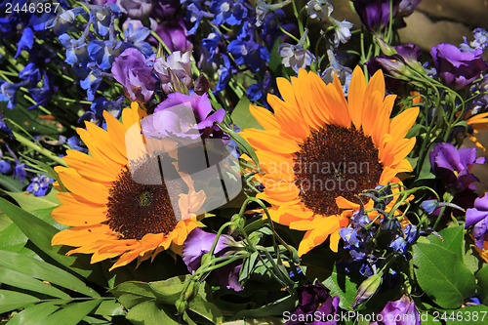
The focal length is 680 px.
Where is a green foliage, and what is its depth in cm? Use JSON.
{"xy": [444, 268], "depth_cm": 47.1}
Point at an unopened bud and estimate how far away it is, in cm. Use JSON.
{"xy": [367, 289], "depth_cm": 44.3}
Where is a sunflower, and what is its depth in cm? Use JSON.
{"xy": [328, 151], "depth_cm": 51.9}
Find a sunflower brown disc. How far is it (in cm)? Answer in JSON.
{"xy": [335, 167], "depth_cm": 51.2}
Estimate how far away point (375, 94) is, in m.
0.466
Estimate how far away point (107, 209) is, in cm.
53.1
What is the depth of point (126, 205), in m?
0.530
